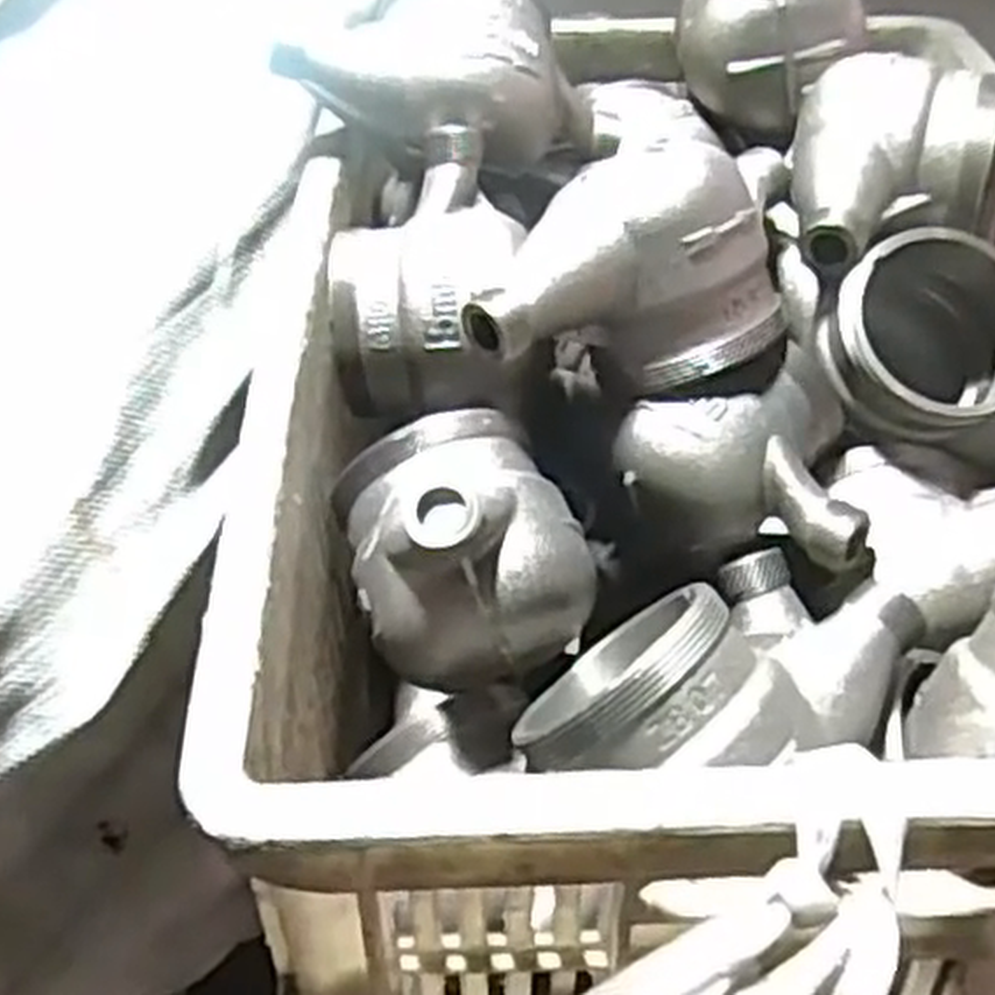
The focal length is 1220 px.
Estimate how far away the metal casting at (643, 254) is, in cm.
46.1
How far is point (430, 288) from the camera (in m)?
0.46
